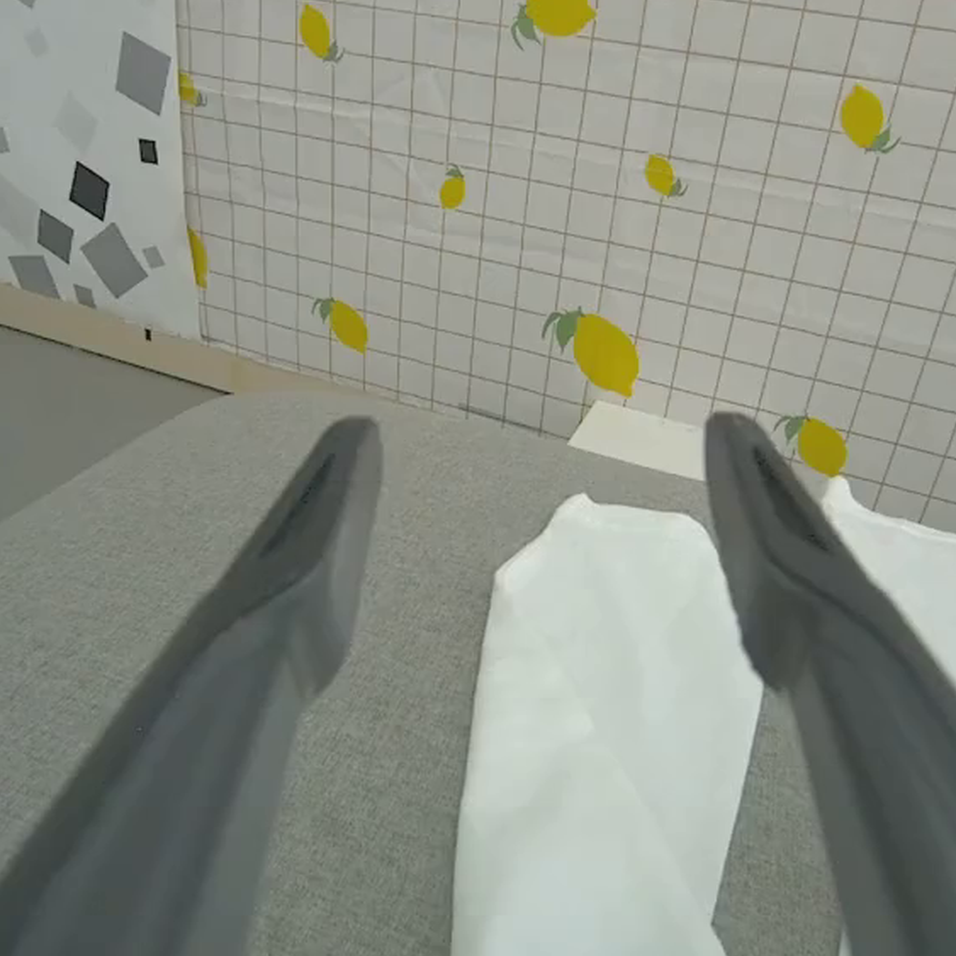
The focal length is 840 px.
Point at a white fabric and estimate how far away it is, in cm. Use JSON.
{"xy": [615, 686], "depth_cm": 29.1}
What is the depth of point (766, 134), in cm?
83.3
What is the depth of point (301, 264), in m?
1.092
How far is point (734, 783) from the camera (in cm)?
25.8
